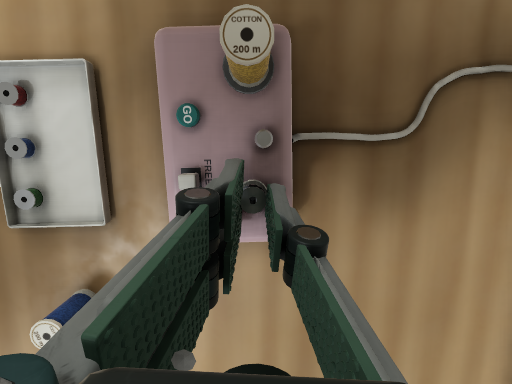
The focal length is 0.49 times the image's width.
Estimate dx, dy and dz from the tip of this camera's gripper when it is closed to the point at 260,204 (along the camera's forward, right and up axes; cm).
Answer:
(1.9, 0.5, 0.4)

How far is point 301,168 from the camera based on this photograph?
0.269 m

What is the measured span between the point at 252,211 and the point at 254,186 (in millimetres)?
20

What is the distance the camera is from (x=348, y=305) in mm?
93

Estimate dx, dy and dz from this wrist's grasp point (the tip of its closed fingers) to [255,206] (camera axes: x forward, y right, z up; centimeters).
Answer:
(1.9, 0.1, 0.3)

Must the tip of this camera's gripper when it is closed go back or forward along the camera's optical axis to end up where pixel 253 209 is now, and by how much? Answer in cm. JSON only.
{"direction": "forward", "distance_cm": 1.9}

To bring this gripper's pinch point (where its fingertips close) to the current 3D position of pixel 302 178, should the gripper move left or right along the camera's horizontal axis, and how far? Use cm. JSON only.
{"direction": "right", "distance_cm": 5.0}

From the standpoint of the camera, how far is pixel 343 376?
7.5 cm

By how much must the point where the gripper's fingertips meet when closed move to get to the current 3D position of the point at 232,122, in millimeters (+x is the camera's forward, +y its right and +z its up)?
(33, -17, 69)

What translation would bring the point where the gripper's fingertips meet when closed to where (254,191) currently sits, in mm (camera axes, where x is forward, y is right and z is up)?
(17, 0, 14)

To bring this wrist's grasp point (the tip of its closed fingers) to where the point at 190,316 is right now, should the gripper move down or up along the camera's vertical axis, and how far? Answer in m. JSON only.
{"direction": "down", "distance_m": 0.036}

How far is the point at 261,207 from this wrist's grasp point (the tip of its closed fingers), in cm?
2.0

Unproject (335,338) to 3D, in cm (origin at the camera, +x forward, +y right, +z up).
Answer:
(8.0, 2.4, -4.5)

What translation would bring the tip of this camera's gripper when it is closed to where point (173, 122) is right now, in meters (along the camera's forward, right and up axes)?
(0.033, -0.064, 0.069)

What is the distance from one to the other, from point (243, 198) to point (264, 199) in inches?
0.61

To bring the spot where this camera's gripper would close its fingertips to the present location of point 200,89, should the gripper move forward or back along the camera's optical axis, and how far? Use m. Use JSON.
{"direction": "forward", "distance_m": 0.029}

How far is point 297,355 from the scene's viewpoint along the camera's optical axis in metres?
0.303

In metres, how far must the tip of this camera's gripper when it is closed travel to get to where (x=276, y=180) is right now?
0.050

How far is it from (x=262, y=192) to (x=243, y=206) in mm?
18

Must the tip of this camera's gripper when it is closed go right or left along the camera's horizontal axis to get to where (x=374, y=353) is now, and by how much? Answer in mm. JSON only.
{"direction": "right", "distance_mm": 33}
